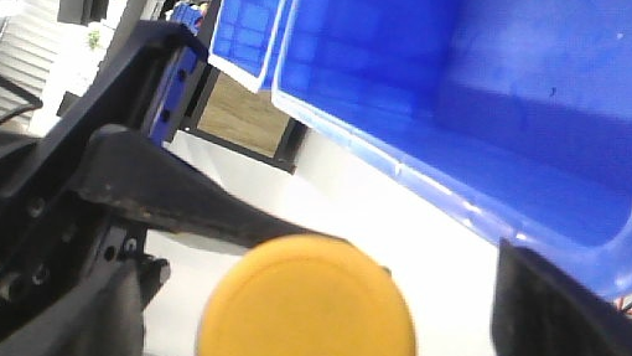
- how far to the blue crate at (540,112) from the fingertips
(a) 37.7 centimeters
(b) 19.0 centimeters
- (a)
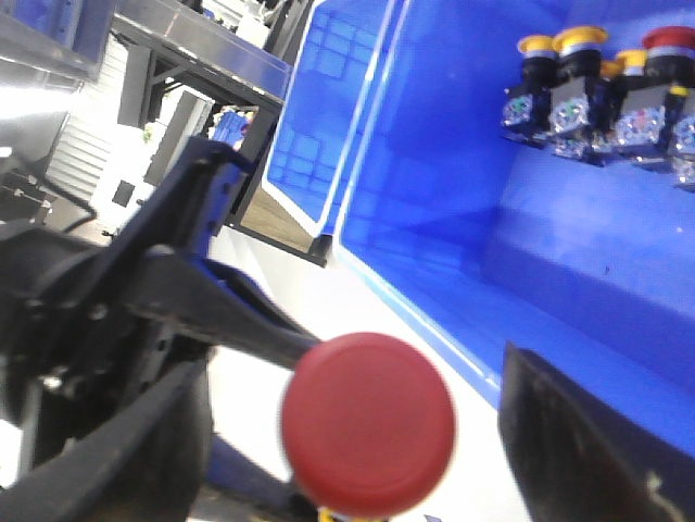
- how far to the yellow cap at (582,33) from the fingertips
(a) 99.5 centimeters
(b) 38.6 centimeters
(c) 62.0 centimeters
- (b)
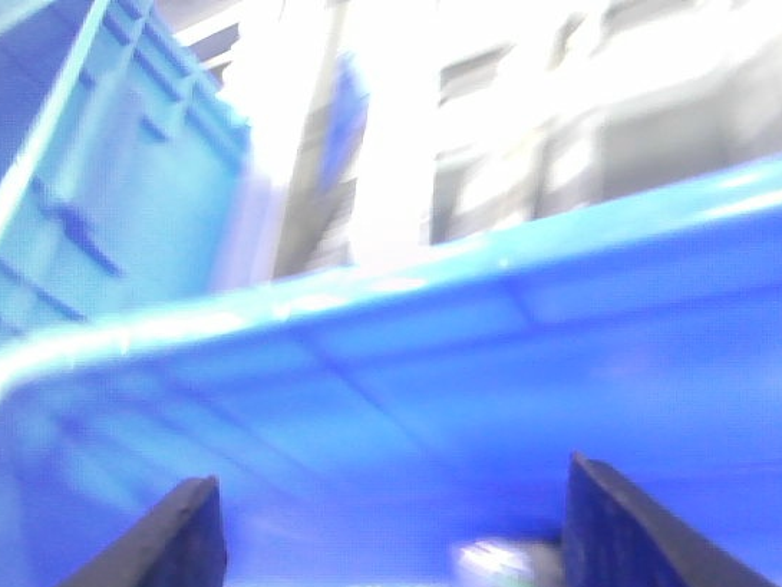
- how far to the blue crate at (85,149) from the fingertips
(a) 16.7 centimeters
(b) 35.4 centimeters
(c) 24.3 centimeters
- (b)
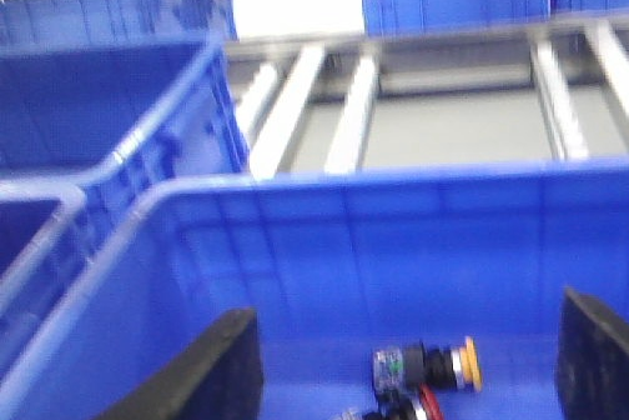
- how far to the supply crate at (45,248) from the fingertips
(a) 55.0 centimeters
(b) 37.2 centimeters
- (b)
